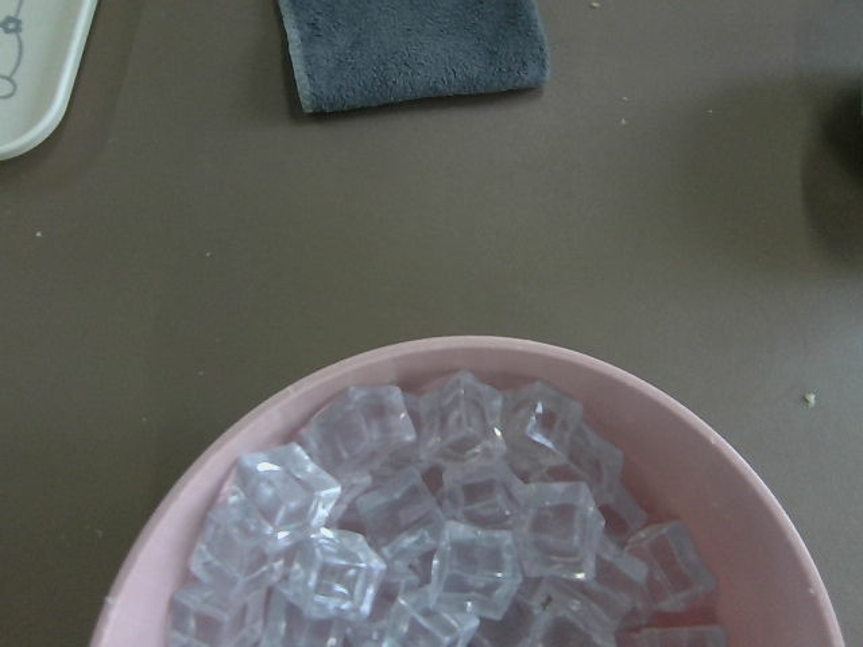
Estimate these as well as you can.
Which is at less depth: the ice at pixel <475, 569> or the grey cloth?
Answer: ice
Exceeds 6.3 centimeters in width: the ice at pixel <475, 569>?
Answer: No
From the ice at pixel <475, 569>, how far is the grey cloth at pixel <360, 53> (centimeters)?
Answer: 23.2
